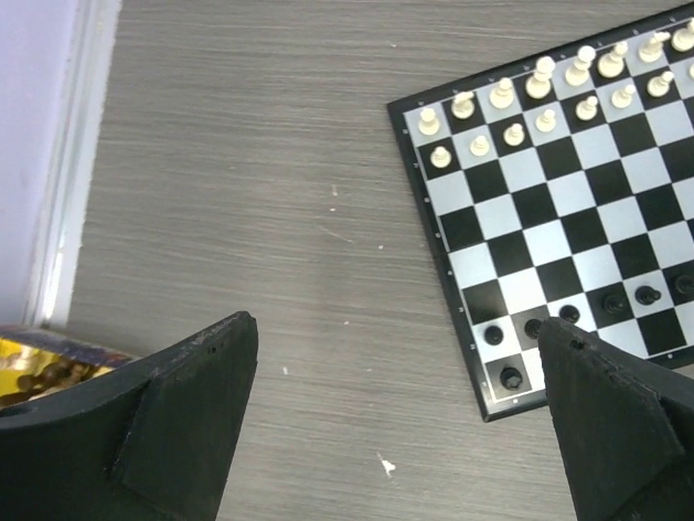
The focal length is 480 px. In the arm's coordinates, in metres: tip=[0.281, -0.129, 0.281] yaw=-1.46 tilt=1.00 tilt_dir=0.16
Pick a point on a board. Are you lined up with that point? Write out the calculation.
Board: pixel (610, 199)
Where the gripper would land if lowered vertically: (423, 326)
Gap right in the image ≈ 0.153 m
Gap up in the image ≈ 0.104 m
Image right, in the arm's axes = (cos(yaw), sin(yaw)) = (cos(-1.46), sin(-1.46)) = (0.111, -0.994)
Image up, in the arm's axes = (-sin(yaw), cos(yaw)) = (0.994, 0.111)
Move = gap right · image right + gap up · image up = 0.153 · (0.111, -0.994) + 0.104 · (0.994, 0.111) = (0.120, -0.141) m
Target = tip + move = (0.281, -0.129) + (0.120, -0.141) = (0.401, -0.270) m
Length of the move = √(0.120² + (-0.141)²) = 0.185 m
Lined up (within 0.02 m)? 0.185 ≥ 0.02, so no
